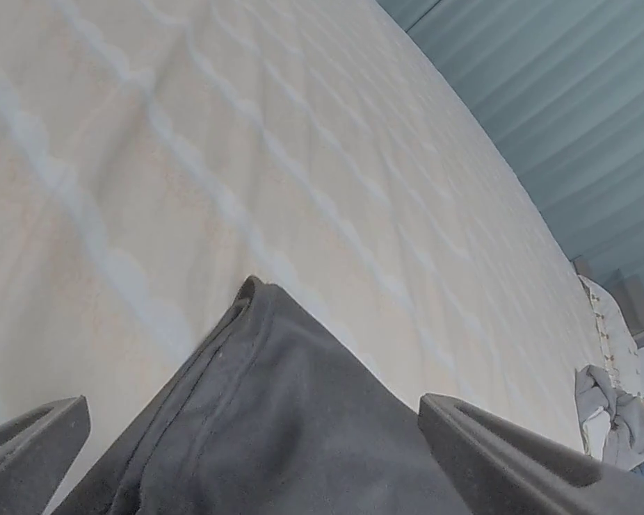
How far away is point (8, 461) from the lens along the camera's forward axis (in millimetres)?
50

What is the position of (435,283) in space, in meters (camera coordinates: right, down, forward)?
(0.104, 0.024, 0.332)

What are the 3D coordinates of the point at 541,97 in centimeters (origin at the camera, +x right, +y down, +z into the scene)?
(91.1, -61.6, 130.0)

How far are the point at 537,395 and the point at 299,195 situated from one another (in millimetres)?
414

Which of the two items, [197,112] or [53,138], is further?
[197,112]

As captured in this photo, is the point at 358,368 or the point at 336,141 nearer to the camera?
the point at 358,368

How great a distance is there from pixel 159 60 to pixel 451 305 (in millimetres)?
317

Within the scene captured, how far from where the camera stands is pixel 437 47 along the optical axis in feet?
4.343

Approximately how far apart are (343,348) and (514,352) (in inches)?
12.93

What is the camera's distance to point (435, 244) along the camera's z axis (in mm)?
369

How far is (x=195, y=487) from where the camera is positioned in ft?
0.350

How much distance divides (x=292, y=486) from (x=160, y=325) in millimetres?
88

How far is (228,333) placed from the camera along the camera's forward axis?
14.7 centimetres

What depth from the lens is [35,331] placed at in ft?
0.334

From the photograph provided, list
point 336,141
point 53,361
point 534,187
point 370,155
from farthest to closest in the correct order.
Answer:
point 534,187 > point 370,155 > point 336,141 > point 53,361

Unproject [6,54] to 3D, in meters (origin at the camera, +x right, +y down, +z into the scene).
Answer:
(-0.156, -0.103, 0.121)

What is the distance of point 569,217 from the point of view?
153.6 cm

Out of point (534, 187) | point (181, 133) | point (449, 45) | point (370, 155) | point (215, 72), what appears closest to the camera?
point (181, 133)

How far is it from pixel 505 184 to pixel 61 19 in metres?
1.015

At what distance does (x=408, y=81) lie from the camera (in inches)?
25.78

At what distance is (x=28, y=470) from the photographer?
0.055 m

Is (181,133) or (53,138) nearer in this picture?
(53,138)

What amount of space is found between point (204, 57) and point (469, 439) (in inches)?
10.70
